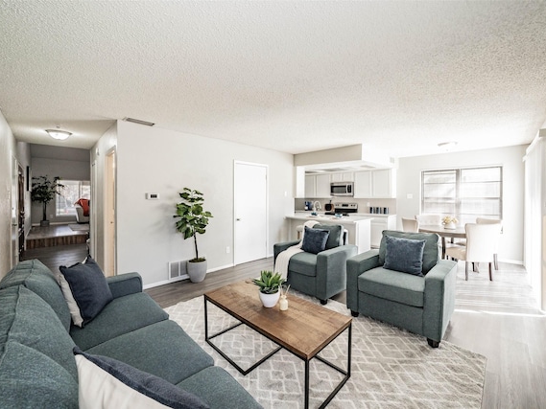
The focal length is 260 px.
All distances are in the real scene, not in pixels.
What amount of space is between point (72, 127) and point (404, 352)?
529cm

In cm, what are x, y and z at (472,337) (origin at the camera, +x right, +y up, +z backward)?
(196, -131, -244)

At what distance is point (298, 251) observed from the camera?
3.75 m

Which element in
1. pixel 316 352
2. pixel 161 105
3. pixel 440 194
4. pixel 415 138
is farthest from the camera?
pixel 440 194

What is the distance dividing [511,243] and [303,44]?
5991 millimetres

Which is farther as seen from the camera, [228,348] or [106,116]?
[106,116]

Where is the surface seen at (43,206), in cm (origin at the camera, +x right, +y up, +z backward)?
(-840, -7, -979)

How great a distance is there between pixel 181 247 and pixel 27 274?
267 centimetres

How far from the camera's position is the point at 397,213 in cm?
666

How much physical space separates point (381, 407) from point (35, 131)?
6.00 metres

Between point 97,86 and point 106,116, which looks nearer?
point 97,86

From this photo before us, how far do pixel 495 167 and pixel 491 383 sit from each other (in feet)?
16.5

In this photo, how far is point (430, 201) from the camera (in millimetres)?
6167

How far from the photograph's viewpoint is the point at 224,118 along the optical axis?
3.45m

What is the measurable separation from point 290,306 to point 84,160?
1092 cm

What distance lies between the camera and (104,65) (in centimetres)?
214

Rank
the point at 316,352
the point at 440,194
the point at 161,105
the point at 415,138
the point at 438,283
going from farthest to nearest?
the point at 440,194 → the point at 415,138 → the point at 161,105 → the point at 438,283 → the point at 316,352

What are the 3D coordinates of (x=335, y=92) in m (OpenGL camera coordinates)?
(0.63, 1.13, -2.56)

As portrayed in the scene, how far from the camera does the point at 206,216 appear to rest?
430 centimetres

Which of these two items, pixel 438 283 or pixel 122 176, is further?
pixel 122 176

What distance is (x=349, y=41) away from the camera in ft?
5.68

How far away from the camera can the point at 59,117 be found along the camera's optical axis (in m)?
3.57

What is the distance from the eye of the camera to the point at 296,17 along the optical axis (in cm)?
153
